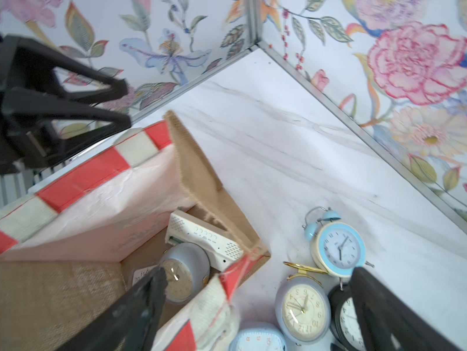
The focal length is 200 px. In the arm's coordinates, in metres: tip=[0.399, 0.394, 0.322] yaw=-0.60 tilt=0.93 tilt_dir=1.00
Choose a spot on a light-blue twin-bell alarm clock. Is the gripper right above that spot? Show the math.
Light-blue twin-bell alarm clock: at (338, 245)
Going straight down, the gripper lands at: (263, 276)
Offset right in the picture ≈ 0.127 m
Offset up in the picture ≈ 0.045 m
Picture right, in the arm's axes = (cos(yaw), sin(yaw)) = (cos(-0.60), sin(-0.60)) = (0.825, -0.565)
Picture up, in the arm's axes = (-sin(yaw), cos(yaw)) = (0.565, 0.825)
Move = offset right × picture right + offset up × picture up = 0.127 × (0.825, -0.565) + 0.045 × (0.565, 0.825) = (0.130, -0.035) m
Goal = tip + move = (0.399, 0.394) + (0.130, -0.035) = (0.529, 0.359) m
Distance to move = √(0.130² + (-0.035)²) = 0.135 m
Lined up (within 0.02 m)? 0.135 ≥ 0.02, so no
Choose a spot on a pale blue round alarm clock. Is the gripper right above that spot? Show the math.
Pale blue round alarm clock: at (258, 337)
Going straight down, the gripper lands at: (263, 276)
Offset right in the picture ≈ -0.007 m
Offset up in the picture ≈ -0.078 m
Picture right, in the arm's axes = (cos(yaw), sin(yaw)) = (cos(-0.60), sin(-0.60)) = (0.825, -0.565)
Picture up, in the arm's axes = (-sin(yaw), cos(yaw)) = (0.565, 0.825)
Move = offset right × picture right + offset up × picture up = -0.007 × (0.825, -0.565) + (-0.078) × (0.565, 0.825) = (-0.050, -0.060) m
Goal = tip + move = (0.399, 0.394) + (-0.050, -0.060) = (0.349, 0.334) m
Distance to move = √((-0.050)² + (-0.060)²) = 0.078 m
Lined up (within 0.02 m)? 0.078 ≥ 0.02, so no
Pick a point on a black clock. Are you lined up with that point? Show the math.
Black clock: at (344, 324)
Going straight down, the gripper lands at: (263, 276)
Offset right in the picture ≈ 0.123 m
Offset up in the picture ≈ -0.060 m
Picture right, in the arm's axes = (cos(yaw), sin(yaw)) = (cos(-0.60), sin(-0.60)) = (0.825, -0.565)
Picture up, in the arm's axes = (-sin(yaw), cos(yaw)) = (0.565, 0.825)
Move = offset right × picture right + offset up × picture up = 0.123 × (0.825, -0.565) + (-0.060) × (0.565, 0.825) = (0.068, -0.119) m
Goal = tip + move = (0.399, 0.394) + (0.068, -0.119) = (0.467, 0.275) m
Distance to move = √(0.068² + (-0.119)²) = 0.137 m
Lined up (within 0.02 m)? 0.137 ≥ 0.02, so no
